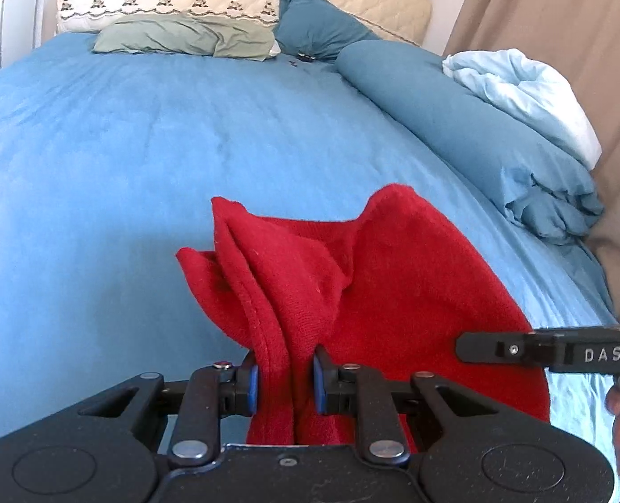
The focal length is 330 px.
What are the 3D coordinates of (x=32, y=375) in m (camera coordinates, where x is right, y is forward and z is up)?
(-0.181, 0.149, -0.077)

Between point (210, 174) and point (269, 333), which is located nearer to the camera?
point (269, 333)

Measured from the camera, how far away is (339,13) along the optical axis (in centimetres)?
118.3

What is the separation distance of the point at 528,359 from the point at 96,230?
0.340m

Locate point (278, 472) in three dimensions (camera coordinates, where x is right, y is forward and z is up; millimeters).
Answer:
(-5, 52, -41)

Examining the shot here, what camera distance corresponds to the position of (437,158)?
65.2cm

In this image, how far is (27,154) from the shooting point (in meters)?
0.310

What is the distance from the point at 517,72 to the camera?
61.2 cm

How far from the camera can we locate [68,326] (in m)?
0.186

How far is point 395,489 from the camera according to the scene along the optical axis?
47 mm

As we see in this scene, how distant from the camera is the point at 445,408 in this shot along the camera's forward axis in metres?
0.073

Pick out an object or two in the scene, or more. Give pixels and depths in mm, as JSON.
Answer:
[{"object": "rolled teal duvet", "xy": [471, 116], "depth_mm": 611}, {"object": "blue bedspread", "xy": [91, 183], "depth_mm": 305}, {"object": "pale blanket", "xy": [525, 89], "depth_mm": 577}, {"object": "small red knit garment", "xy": [386, 281], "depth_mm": 192}]

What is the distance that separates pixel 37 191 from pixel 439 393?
1.312ft

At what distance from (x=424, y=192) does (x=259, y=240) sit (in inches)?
16.93

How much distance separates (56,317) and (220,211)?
15.3 cm

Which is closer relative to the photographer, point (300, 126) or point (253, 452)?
point (253, 452)

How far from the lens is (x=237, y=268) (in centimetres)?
14.6

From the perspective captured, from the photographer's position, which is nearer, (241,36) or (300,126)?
(300,126)
